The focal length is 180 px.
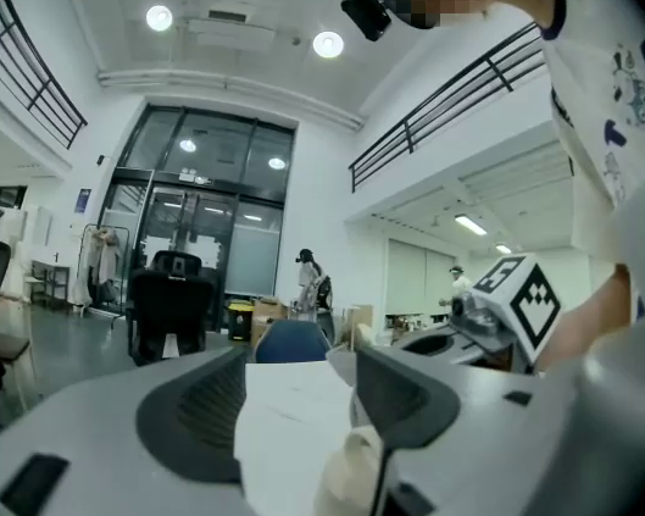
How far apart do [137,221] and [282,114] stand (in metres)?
3.56

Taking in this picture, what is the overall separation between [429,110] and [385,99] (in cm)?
146.2

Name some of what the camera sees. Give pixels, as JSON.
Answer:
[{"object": "cream drink container", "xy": [346, 495]}]

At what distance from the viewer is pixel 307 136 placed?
3.52 meters

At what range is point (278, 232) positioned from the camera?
3.34m

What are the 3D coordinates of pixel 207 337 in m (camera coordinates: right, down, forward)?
(-1.748, 1.244, 2.385)

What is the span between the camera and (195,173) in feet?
8.81

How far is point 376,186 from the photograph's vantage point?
2783mm

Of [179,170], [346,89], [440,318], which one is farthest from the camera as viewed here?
[440,318]

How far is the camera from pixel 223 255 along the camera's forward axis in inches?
112.77

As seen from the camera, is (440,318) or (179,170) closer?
(179,170)

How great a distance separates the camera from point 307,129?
354.0cm

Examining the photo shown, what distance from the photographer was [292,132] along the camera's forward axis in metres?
3.69

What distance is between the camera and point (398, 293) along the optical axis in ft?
13.27

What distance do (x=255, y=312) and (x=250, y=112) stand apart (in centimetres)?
399.3

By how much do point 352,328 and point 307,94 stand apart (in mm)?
4946

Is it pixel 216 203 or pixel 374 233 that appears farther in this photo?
pixel 374 233

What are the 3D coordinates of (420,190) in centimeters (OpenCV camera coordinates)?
(130.8, -88.3, 224.5)
